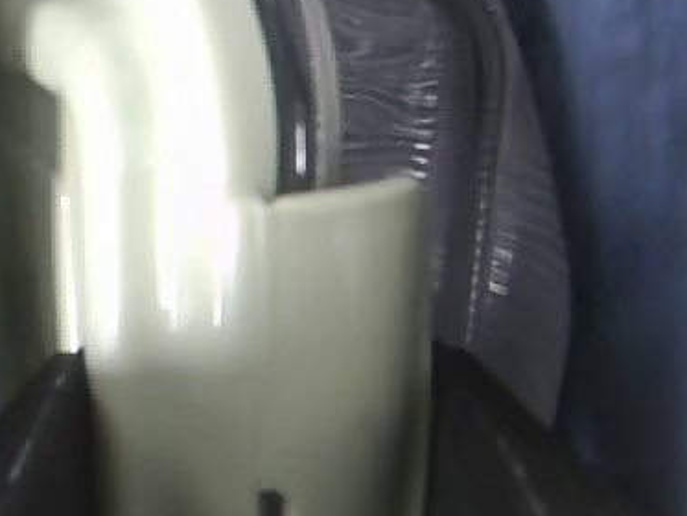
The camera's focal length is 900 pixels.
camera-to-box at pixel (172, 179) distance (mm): 91
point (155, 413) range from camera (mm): 97
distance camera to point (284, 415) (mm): 95
